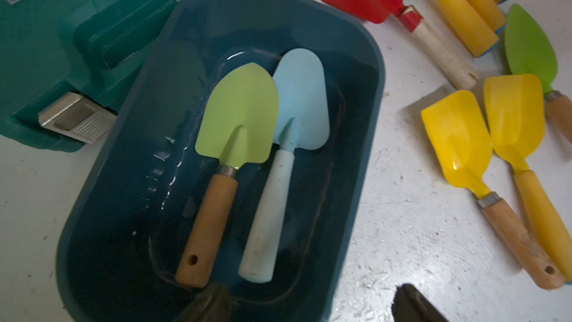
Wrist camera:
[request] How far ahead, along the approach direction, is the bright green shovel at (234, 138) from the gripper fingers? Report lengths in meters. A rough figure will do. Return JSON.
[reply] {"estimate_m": 0.13}
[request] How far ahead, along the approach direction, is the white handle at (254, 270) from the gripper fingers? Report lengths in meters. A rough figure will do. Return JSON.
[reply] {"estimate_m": 0.05}
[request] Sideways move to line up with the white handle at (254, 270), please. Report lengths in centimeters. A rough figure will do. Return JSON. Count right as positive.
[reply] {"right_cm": -4}
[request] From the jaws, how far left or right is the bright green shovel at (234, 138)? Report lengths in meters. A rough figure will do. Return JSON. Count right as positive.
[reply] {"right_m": -0.07}
